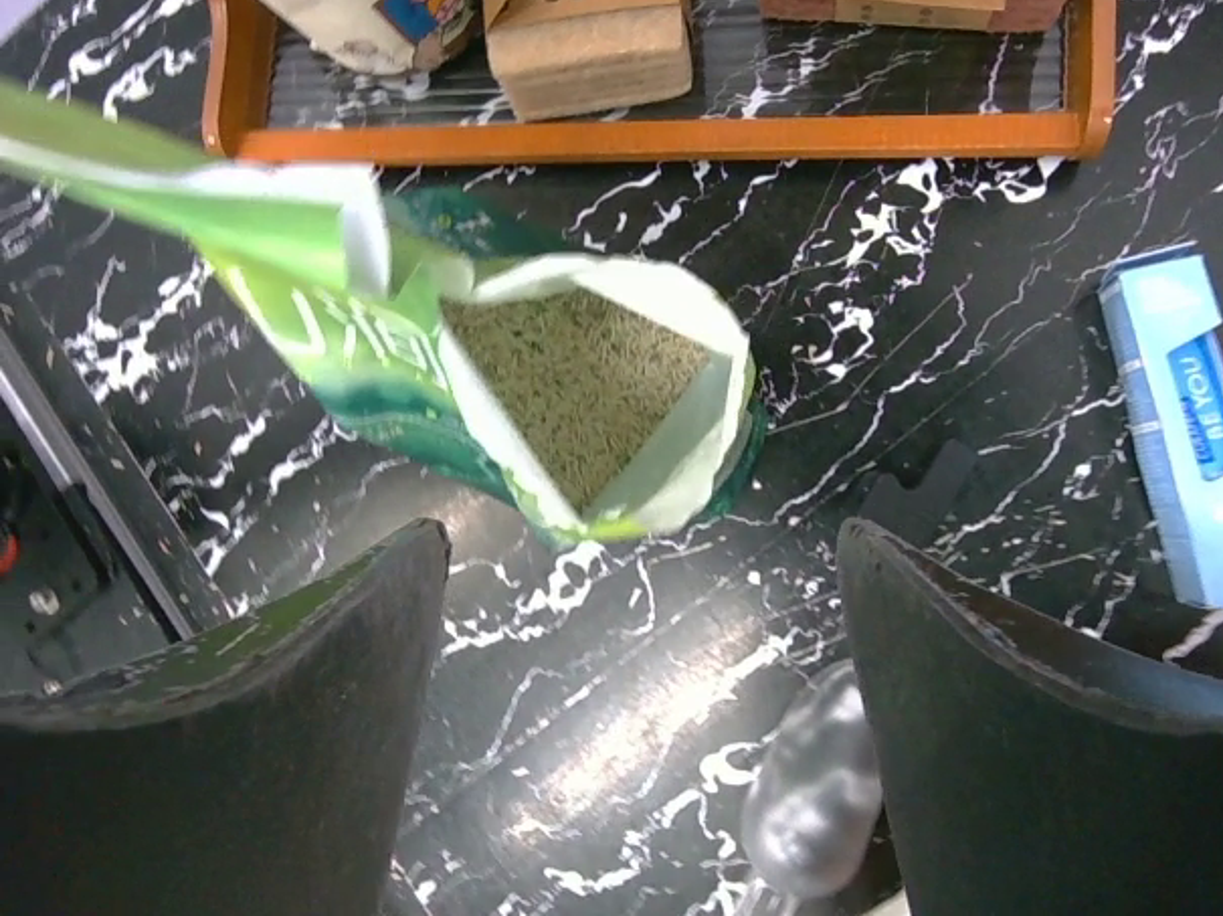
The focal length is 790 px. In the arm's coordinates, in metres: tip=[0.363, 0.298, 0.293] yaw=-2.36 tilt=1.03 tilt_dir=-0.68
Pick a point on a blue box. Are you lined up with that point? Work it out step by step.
Blue box: pixel (1209, 492)
Going straight down, the gripper lands at: (744, 553)
Offset right in the image ≈ 0.213 m
Offset up in the image ≈ 0.024 m
Image right, in the arm's axes = (cos(yaw), sin(yaw)) = (cos(-2.36), sin(-2.36)) = (-0.710, -0.704)
Image up, in the arm's axes = (-sin(yaw), cos(yaw)) = (0.704, -0.710)
Move = offset right × image right + offset up × image up = 0.213 × (-0.710, -0.704) + 0.024 × (0.704, -0.710) = (-0.134, -0.167) m
Goal = tip + move = (0.363, 0.298) + (-0.134, -0.167) = (0.229, 0.131) m
Length of the move = √((-0.134)² + (-0.167)²) = 0.214 m
Lined up (within 0.02 m)? 0.214 ≥ 0.02, so no
